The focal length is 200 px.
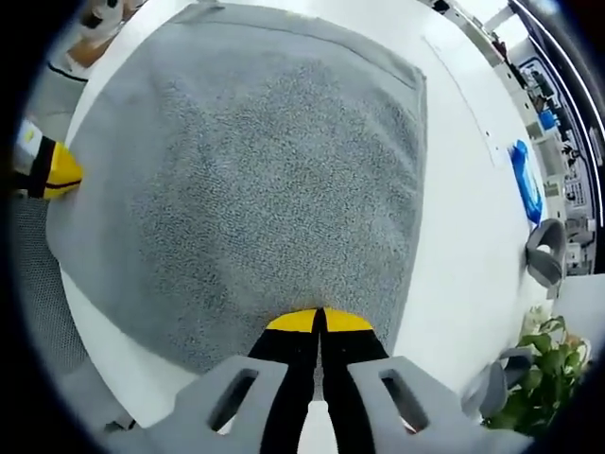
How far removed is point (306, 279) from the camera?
0.12m

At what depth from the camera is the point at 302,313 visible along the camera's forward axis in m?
0.10

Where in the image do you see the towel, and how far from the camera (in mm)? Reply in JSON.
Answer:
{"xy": [254, 180], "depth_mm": 116}

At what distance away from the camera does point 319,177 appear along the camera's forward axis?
0.412 ft

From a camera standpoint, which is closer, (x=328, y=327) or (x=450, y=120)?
(x=328, y=327)

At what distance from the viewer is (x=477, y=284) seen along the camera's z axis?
0.537 ft

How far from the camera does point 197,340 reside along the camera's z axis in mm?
96

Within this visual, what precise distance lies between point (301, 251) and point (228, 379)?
8.2cm

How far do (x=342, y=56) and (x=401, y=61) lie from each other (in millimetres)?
91

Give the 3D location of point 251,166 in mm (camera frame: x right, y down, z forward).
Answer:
(-38, -33, 116)

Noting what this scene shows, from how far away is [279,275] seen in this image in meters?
0.11

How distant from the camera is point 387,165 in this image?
14.1 centimetres

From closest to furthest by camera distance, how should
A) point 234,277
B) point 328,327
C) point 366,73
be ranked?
point 328,327
point 234,277
point 366,73

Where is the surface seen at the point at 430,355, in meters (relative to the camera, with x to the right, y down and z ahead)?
(0.116, 0.133, 0.139)

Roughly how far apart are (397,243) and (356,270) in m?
0.04

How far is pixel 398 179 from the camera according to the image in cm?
14.2

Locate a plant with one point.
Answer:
(544, 369)

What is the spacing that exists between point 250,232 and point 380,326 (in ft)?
0.36

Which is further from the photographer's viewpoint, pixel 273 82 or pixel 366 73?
pixel 366 73
